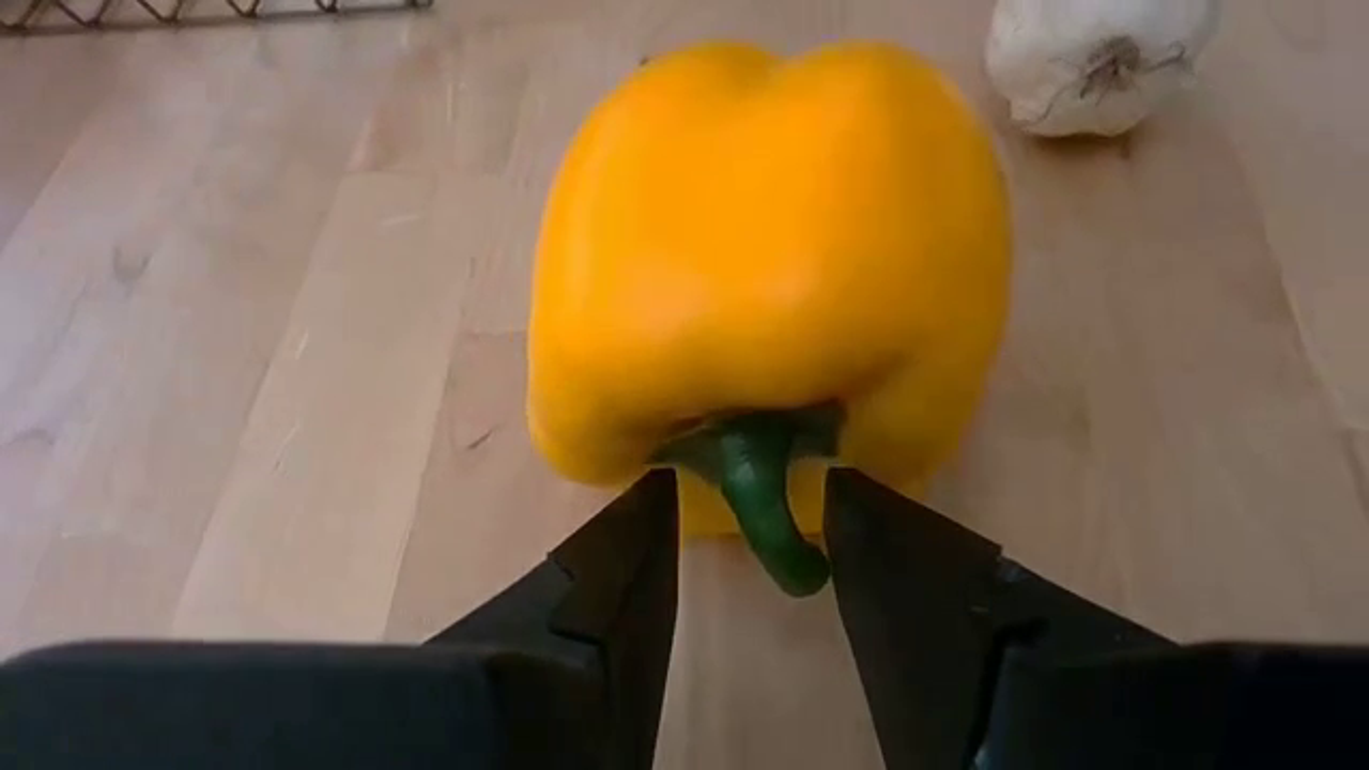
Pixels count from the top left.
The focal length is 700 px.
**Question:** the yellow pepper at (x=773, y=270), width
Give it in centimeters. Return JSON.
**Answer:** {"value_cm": 6.7}

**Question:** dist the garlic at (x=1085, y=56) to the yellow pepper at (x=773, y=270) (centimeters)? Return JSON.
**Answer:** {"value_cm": 12.3}

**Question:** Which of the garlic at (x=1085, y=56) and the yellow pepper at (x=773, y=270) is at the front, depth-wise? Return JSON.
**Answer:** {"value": "yellow pepper"}

